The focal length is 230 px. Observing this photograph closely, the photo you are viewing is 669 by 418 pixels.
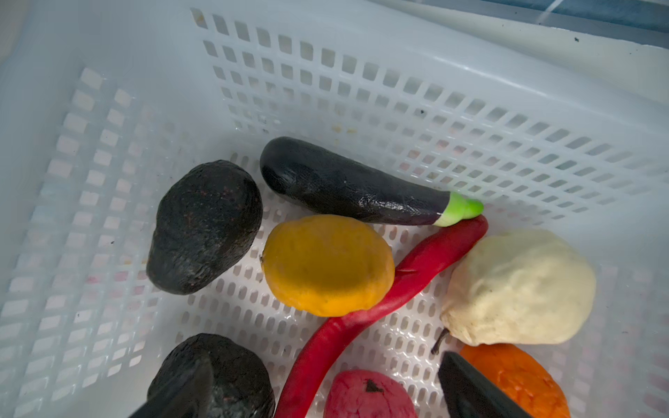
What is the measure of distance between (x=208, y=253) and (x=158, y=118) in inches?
3.38

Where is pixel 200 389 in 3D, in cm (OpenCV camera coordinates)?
(-4.3, 5.2, 8.1)

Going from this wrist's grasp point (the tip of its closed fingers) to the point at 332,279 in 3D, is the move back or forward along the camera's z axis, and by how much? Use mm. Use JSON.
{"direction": "forward", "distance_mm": 37}

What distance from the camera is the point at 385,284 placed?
0.143 m

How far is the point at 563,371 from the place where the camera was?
160 millimetres

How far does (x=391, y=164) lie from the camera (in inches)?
6.57

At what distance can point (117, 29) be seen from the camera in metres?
0.112

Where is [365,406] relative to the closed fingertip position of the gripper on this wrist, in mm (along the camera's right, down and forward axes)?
(25, 48, 46)

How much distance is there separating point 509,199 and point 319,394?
20.1cm

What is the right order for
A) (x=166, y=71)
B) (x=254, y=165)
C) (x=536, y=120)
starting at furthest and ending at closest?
1. (x=254, y=165)
2. (x=166, y=71)
3. (x=536, y=120)

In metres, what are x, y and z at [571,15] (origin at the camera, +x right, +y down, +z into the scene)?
(0.232, -0.189, 0.223)

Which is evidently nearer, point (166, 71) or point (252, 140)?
point (166, 71)

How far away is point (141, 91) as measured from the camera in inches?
5.29

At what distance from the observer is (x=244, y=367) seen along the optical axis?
0.520 ft

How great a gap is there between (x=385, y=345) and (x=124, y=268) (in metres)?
0.198

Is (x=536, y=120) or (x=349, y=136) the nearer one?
(x=536, y=120)

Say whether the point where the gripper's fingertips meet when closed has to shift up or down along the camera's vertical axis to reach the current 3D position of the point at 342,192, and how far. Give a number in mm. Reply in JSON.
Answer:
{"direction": "up", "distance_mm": 73}

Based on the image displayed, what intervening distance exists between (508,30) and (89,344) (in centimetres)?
38.9

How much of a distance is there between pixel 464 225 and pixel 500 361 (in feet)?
0.280

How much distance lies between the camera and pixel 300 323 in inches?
7.73

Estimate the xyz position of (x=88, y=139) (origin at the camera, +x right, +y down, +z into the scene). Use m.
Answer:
(-0.120, -0.042, 0.118)

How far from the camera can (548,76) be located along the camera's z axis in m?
0.100

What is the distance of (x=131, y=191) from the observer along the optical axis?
0.143m

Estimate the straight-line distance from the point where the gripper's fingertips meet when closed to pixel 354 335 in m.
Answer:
0.089

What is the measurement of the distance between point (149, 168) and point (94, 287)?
7.3 centimetres

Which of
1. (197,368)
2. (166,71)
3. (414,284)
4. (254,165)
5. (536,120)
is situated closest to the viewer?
(197,368)
